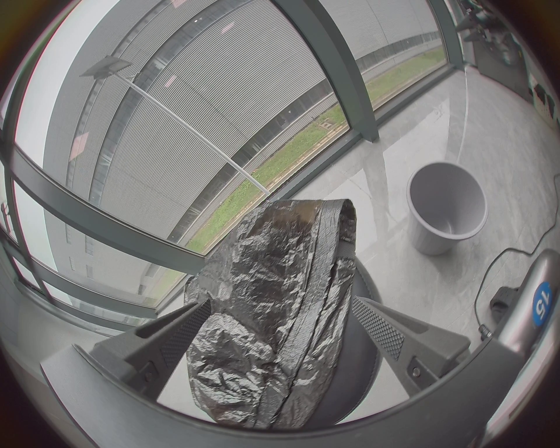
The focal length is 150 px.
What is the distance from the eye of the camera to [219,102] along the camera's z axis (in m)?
0.506

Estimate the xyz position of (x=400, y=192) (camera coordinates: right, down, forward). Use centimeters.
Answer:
(51.4, -13.8, 53.6)

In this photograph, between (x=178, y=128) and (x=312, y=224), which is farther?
(x=178, y=128)

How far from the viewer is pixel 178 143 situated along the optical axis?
55.9 centimetres

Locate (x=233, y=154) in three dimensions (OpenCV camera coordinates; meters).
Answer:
(-0.233, -0.353, 0.698)

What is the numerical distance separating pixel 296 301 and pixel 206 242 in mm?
1069

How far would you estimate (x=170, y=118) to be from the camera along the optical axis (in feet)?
1.551

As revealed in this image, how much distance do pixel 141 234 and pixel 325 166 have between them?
1.247m

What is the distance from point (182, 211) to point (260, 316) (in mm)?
887

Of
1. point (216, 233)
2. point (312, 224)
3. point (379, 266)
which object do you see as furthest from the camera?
point (216, 233)

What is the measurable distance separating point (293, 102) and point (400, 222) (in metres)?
0.711

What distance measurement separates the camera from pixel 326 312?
5.04 inches

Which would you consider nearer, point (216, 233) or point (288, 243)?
point (288, 243)

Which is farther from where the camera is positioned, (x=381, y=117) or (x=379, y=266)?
(x=381, y=117)

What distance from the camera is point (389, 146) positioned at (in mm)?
641

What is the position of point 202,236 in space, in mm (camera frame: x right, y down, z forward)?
(-554, 82, 1001)

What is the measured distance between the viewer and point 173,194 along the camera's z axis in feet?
2.369

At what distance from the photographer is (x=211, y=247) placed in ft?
3.624

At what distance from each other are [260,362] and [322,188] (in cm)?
80.5

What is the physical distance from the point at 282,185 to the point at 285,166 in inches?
5.07

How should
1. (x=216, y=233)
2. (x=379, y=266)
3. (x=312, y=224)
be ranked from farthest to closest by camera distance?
1. (x=216, y=233)
2. (x=379, y=266)
3. (x=312, y=224)

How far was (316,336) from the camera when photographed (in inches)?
4.72

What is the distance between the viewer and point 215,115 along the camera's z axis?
0.539 m
